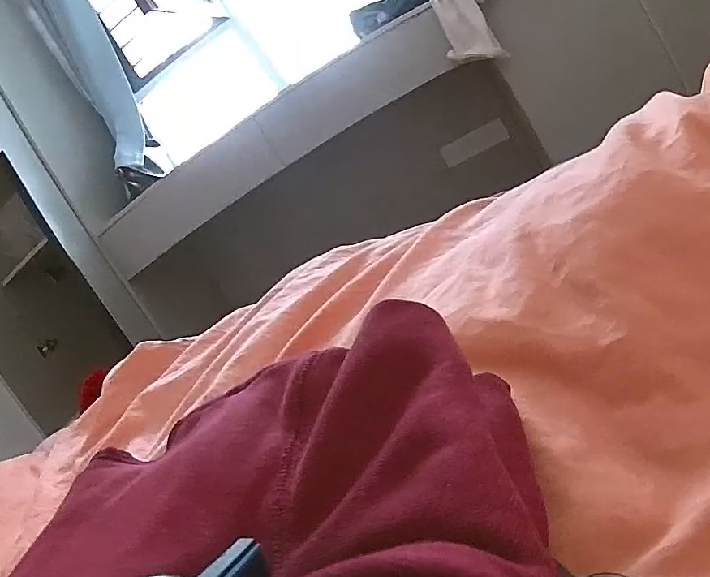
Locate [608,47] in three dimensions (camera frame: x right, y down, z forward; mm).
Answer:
(677, -703, 1473)

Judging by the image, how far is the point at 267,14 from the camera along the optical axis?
2337mm

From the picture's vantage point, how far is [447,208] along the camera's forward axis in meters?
2.223

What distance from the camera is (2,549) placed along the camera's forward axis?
0.586 meters

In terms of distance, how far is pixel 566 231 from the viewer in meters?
0.281

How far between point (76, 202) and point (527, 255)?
191.0cm

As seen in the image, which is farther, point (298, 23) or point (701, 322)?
point (298, 23)

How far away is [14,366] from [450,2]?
73.09 inches

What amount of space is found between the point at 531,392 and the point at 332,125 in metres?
1.576

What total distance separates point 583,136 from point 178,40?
1662mm

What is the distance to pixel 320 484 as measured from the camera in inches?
5.65

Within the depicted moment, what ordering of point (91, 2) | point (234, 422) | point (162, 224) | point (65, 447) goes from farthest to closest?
point (91, 2)
point (162, 224)
point (65, 447)
point (234, 422)

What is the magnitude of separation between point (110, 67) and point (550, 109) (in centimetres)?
161.4

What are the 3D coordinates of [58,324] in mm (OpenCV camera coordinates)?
(-1191, 97, 2208)

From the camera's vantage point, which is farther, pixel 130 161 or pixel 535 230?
pixel 130 161

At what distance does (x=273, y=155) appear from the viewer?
1754mm

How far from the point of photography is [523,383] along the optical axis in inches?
8.74

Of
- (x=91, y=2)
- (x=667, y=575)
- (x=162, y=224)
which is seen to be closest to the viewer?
(x=667, y=575)

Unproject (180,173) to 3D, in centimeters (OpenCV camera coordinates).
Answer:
(-54.2, -37.6, 181.2)

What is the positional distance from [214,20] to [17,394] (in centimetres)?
161.8

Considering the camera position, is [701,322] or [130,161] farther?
[130,161]

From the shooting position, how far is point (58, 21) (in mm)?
2077

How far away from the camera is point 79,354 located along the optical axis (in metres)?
2.237
